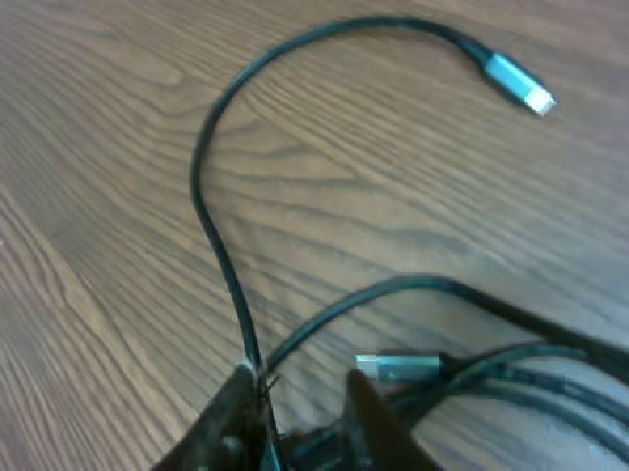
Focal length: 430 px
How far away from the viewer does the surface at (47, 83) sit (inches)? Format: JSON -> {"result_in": 11.3}
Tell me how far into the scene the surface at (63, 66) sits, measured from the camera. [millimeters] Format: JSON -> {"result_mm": 287}
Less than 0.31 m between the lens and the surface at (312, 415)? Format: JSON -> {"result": true}
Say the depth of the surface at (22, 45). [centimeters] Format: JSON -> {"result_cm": 31.5}
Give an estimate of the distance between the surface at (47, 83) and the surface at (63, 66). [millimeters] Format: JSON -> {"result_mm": 16}
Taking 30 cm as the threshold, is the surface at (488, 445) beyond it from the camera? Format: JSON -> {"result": false}
